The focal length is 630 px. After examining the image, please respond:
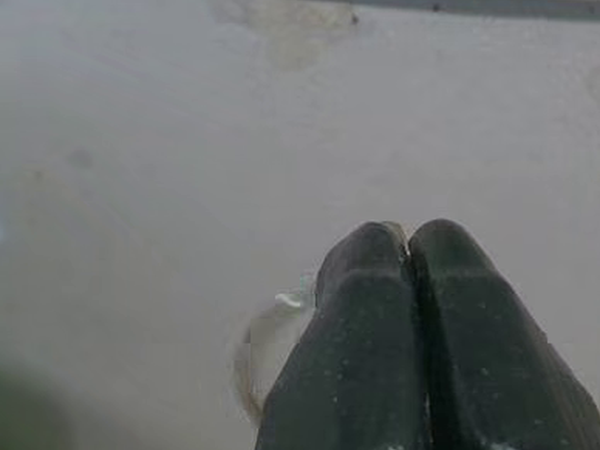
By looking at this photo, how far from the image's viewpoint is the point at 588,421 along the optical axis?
61 mm

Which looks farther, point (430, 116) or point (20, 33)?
point (20, 33)

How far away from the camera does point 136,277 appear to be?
606 mm

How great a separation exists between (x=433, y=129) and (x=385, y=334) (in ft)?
1.026

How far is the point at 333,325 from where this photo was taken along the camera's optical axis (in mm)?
69

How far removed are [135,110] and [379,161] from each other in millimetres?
217

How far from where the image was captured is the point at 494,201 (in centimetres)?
36.2

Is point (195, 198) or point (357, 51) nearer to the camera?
point (357, 51)

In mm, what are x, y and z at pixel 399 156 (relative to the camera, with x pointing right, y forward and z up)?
(62, 384, 42)

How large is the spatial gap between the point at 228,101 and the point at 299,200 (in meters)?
0.086

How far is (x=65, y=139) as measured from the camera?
57.4cm

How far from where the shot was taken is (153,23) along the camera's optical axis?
1.483 feet

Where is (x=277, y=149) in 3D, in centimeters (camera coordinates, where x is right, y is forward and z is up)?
(-1.5, 43.7, 5.3)

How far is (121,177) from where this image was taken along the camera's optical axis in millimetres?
553

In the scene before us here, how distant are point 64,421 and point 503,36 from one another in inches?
30.08

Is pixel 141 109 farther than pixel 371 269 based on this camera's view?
Yes

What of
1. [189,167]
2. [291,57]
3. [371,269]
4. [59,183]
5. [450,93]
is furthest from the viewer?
[59,183]

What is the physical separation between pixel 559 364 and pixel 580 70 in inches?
11.00

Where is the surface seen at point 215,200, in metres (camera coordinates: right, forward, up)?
(-0.065, 0.496, 0.020)

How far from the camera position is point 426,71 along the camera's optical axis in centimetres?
35.0

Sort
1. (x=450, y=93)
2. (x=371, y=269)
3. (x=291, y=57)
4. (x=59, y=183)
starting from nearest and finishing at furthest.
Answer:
1. (x=371, y=269)
2. (x=450, y=93)
3. (x=291, y=57)
4. (x=59, y=183)

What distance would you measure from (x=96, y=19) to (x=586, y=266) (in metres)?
0.390

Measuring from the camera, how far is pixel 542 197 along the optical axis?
0.345 m
